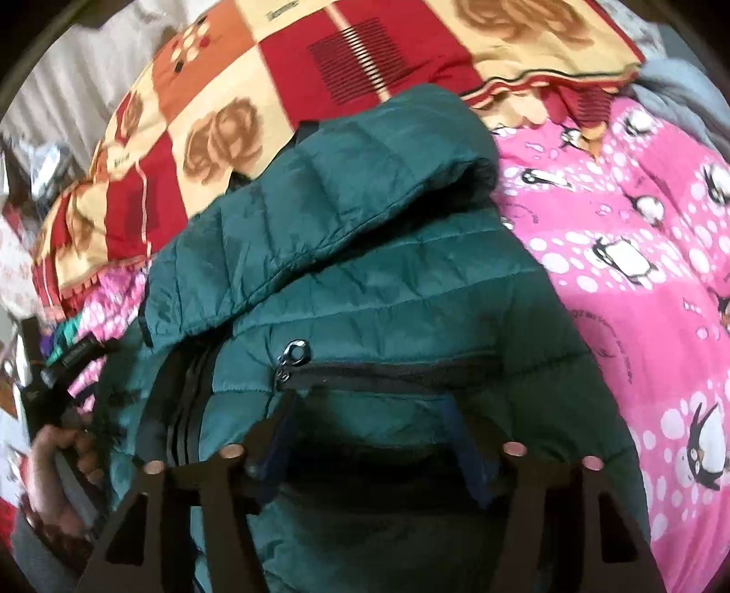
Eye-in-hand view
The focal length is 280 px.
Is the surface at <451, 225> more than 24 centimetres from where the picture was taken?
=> No.
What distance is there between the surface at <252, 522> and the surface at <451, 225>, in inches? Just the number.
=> 7.8
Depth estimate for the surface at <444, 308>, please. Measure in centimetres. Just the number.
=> 12.9
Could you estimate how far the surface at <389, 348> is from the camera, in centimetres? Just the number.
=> 12.5
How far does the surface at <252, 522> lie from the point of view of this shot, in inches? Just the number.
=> 3.5
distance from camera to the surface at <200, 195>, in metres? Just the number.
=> 0.406
